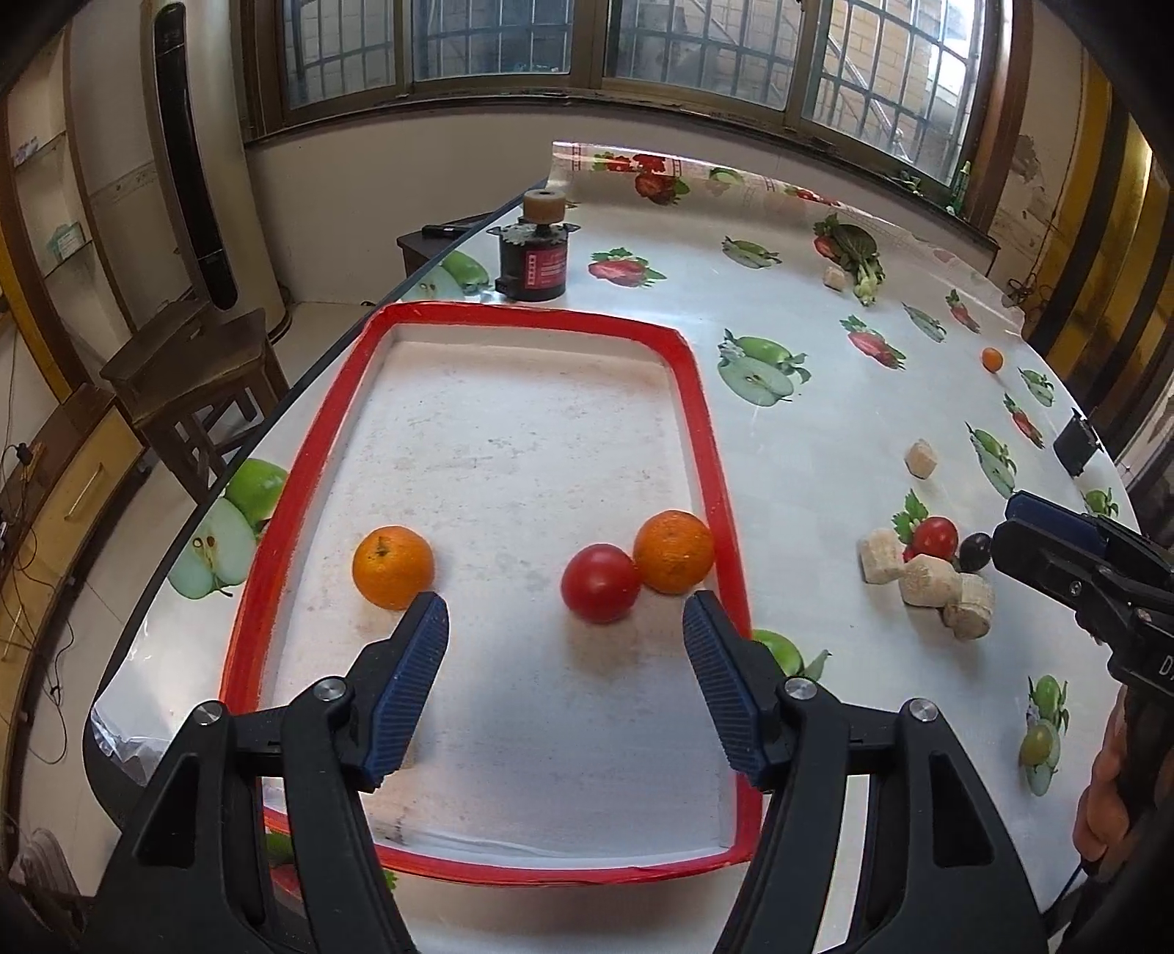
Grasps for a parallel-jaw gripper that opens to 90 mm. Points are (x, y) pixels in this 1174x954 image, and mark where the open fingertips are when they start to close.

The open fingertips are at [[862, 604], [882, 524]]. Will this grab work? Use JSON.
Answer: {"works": true}

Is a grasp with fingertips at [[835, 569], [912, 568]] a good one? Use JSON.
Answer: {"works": false, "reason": "blocked"}

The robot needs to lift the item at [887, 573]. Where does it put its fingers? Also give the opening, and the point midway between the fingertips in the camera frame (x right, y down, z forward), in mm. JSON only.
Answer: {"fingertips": [[872, 616], [875, 513]], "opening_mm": 73, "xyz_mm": [177, 45, 211]}

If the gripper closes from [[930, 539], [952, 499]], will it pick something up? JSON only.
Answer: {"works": false, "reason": "misses"}

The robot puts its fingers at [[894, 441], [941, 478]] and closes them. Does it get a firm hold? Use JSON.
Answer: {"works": true}

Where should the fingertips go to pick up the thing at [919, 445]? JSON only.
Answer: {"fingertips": [[897, 435], [935, 496]]}

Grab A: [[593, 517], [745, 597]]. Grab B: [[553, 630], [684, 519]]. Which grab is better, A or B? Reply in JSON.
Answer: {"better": "B", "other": "blocked"}

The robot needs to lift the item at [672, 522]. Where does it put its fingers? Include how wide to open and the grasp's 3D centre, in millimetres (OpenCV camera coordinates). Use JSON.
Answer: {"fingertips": [[615, 501], [666, 652]], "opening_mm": 78, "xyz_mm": [34, 41, 200]}

